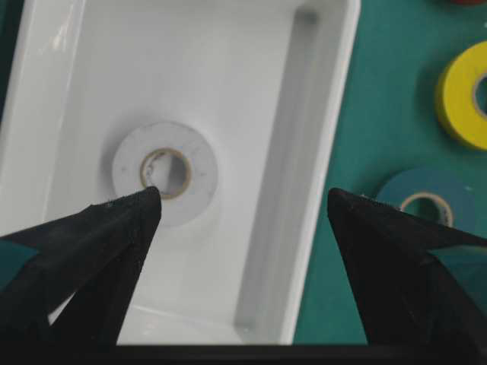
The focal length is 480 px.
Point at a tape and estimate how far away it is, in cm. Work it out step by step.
Pixel: (462, 117)
Edges: (461, 54), (461, 141)
Apparent size = 141 - 54 = 87 px
Physical size ≈ 6.0 cm
Distance = focal length × physical size / apparent size = 480 × 6.0 / 87 = 33.1 cm
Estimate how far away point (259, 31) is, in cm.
35.8
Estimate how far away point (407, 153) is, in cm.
35.1
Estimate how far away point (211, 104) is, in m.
0.360
